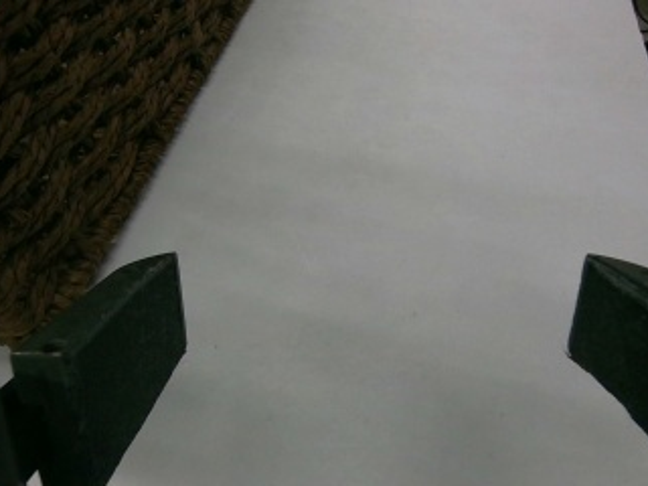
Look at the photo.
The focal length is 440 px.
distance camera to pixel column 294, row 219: 159 millimeters
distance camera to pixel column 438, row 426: 123 millimeters
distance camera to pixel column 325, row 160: 174 millimeters
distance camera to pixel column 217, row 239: 154 millimeters
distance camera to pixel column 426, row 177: 171 millimeters
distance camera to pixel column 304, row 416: 123 millimeters
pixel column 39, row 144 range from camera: 112 millimeters
